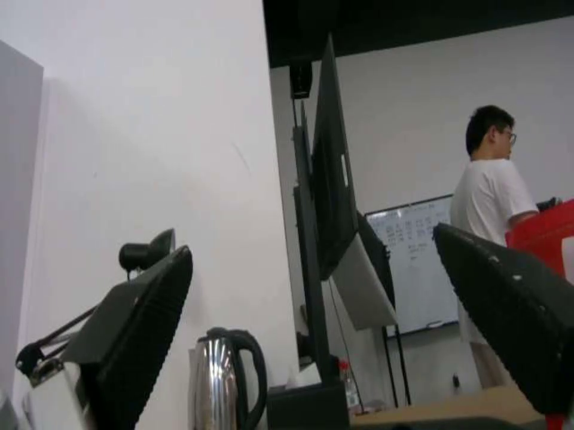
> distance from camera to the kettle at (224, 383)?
79.8 cm.
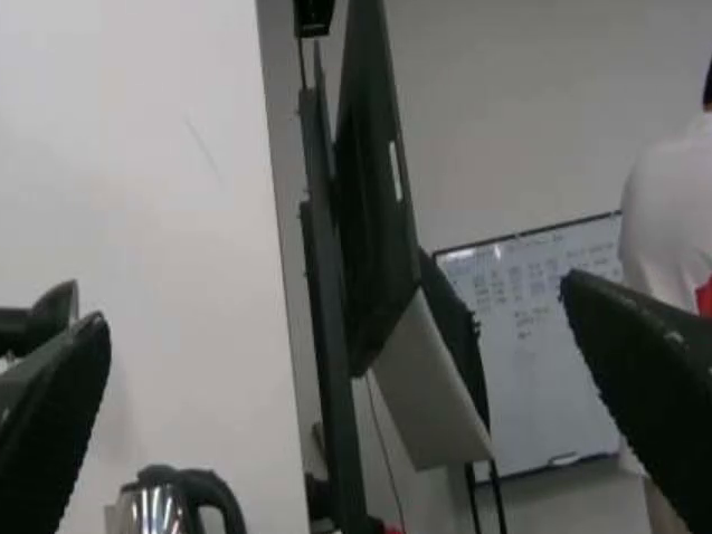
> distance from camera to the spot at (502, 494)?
293.7 cm.
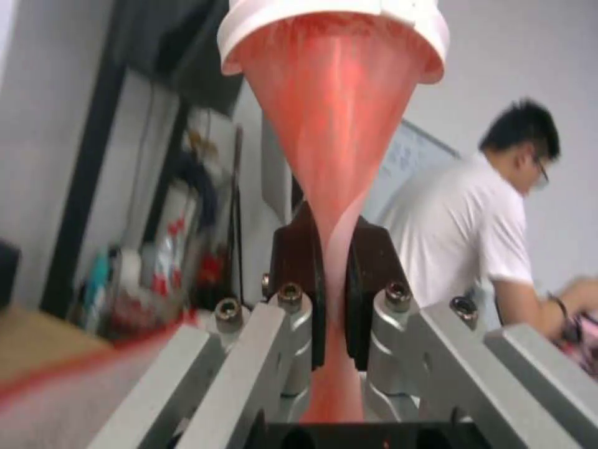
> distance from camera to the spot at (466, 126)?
249.6 cm.
